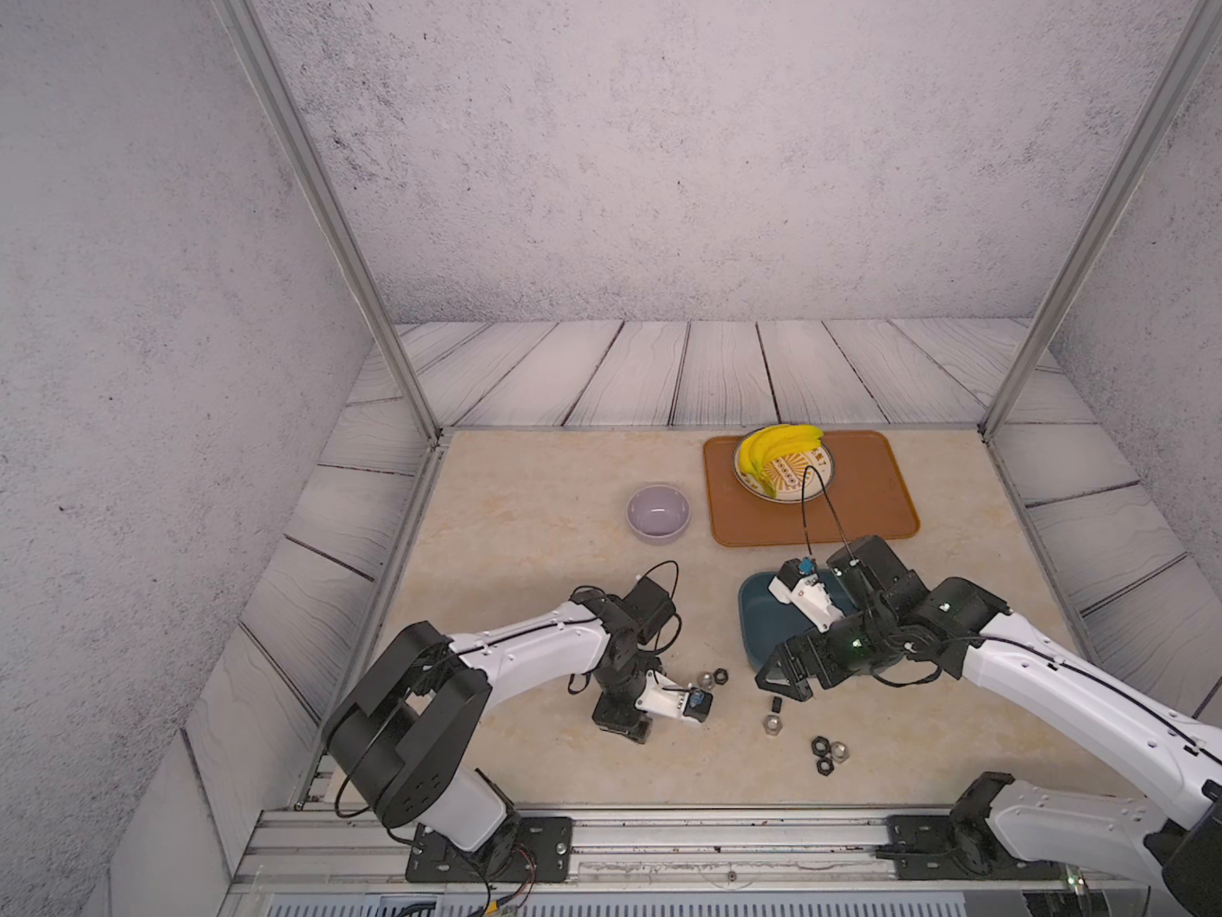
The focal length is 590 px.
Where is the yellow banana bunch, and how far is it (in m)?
(758, 447), 1.117 m
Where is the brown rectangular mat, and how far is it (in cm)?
(870, 484), 112.2 cm
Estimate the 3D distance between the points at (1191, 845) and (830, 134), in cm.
87.3
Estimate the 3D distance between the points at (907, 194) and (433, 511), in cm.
98.3
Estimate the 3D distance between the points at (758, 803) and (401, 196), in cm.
102.2
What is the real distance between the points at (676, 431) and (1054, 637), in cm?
76.7
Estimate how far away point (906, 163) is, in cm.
87.5
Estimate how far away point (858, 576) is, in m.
0.618
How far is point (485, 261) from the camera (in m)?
0.989
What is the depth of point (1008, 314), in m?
1.069
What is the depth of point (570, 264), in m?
0.999
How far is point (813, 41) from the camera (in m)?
0.766
